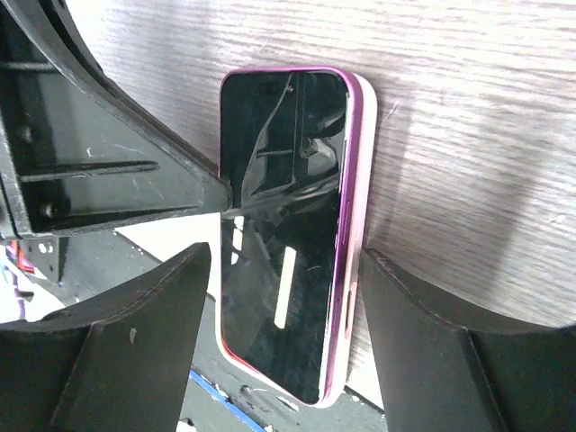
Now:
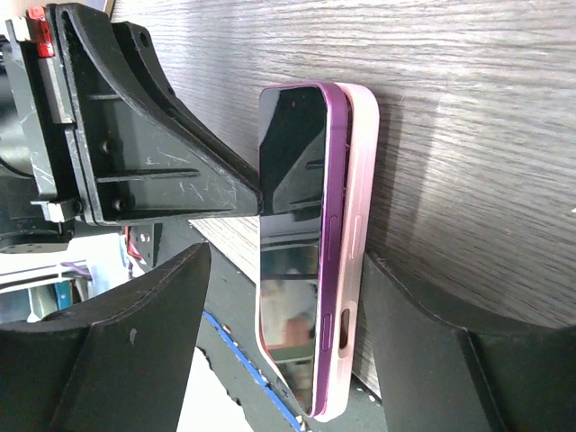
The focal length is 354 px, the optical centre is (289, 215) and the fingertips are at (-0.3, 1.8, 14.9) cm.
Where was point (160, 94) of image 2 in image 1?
[93, 71]
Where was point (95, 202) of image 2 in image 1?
[19, 208]
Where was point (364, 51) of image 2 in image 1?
[351, 55]
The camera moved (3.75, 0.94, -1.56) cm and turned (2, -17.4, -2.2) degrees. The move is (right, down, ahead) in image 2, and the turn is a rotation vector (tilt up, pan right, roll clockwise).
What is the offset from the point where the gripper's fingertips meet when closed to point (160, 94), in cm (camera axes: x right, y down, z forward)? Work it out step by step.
Same point in image 1: (93, 71)
Lens distortion: small
With the camera's turn undone = (93, 71) rotated by (-2, 17.4, 2.2) degrees = (223, 95)
Parallax in x = 223 − 160 = 63 px
Pixels from centre = 223 − 289 = -66 px
Depth = (focal length × move right − pixels from centre × move ahead) ÷ parallax = (354 × 3.75 − (-66) × (-1.56)) ÷ 63 = (1327.5 − 102.96) ÷ 63 = 1224.54 ÷ 63 = 19.4 cm
Right of the camera = (x − centre x) × depth ÷ focal length = (160 − 289) × 19.4 ÷ 354 = -7.1 cm
Down from the camera = (y − centre y) × depth ÷ focal length = (94 − 215) × 19.4 ÷ 354 = -6.6 cm
From the fingertips = (right, down, depth) − fingertips = (-7.1, -6.6, 19.4) − (-0.3, 1.8, 14.9) = (-6.8, -8.4, 4.5) cm
Between the fingers? no
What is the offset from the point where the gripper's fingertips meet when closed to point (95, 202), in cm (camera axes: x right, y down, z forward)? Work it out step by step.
Same point in image 1: (19, 208)
Lens distortion: small
With the camera's turn undone = (19, 208) rotated by (-2, 17.4, 2.2) degrees = (161, 214)
Parallax in x = 161 − 95 = 66 px
Pixels from centre = 161 − 289 = -128 px
Depth = (focal length × move right − pixels from centre × move ahead) ÷ parallax = (354 × 3.75 − (-128) × (-1.56)) ÷ 66 = (1327.5 − 199.68) ÷ 66 = 1127.82 ÷ 66 = 17.1 cm
Right of the camera = (x − centre x) × depth ÷ focal length = (95 − 289) × 17.1 ÷ 354 = -9.4 cm
Down from the camera = (y − centre y) × depth ÷ focal length = (202 − 215) × 17.1 ÷ 354 = -0.6 cm
From the fingertips = (right, down, depth) − fingertips = (-9.4, -0.6, 17.1) − (-0.3, 1.8, 14.9) = (-9.1, -2.4, 2.2) cm
Between the fingers? no
